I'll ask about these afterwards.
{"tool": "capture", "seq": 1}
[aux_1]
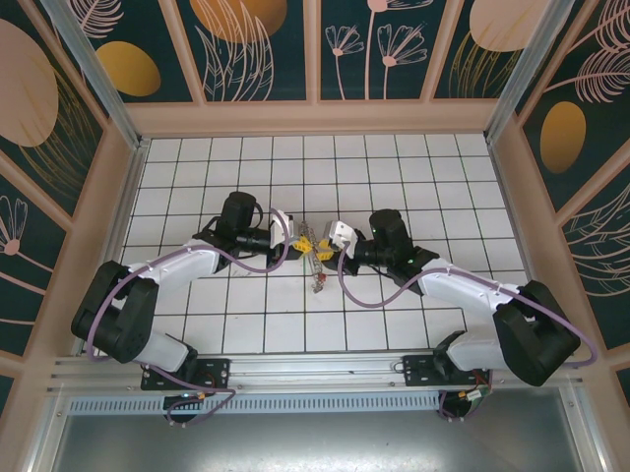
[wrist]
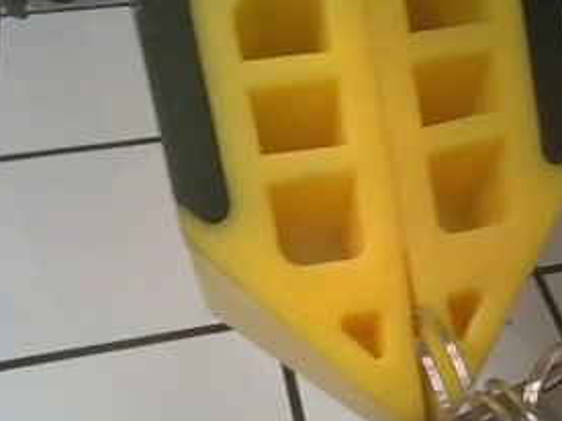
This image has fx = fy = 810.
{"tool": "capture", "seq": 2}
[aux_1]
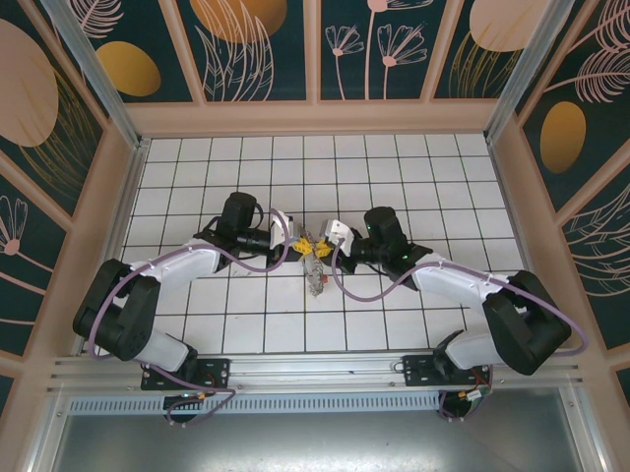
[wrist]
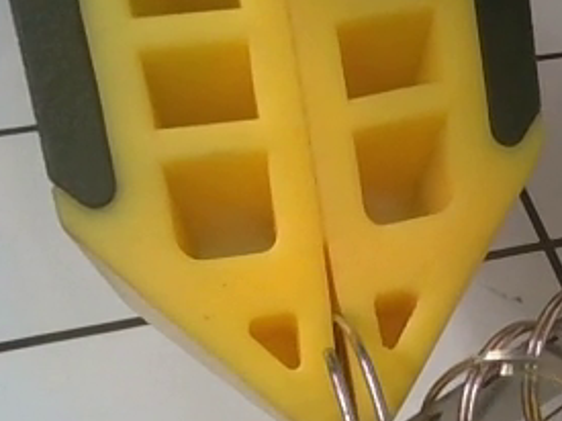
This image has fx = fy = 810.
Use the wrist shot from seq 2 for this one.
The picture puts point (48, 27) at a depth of 3.3 inches.
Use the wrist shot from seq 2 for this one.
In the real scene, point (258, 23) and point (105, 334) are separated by 8.1 inches, point to point.
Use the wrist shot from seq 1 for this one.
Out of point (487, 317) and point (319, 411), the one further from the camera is point (319, 411).
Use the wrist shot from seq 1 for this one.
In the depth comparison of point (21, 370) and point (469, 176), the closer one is point (469, 176).
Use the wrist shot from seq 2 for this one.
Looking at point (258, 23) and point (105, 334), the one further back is point (105, 334).
